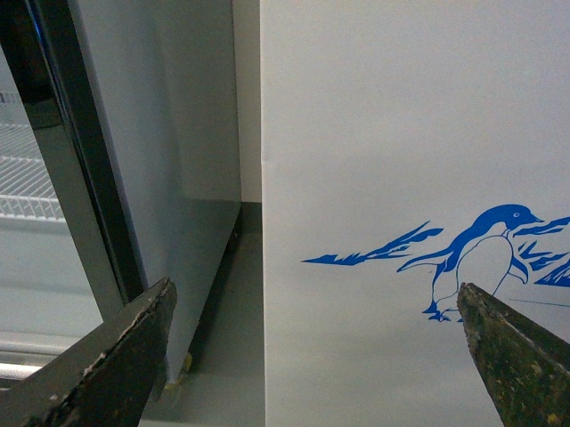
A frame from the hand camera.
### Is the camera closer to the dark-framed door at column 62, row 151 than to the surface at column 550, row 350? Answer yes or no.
no

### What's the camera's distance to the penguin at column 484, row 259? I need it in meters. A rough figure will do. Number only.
0.29

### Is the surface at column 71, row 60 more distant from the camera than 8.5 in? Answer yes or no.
yes

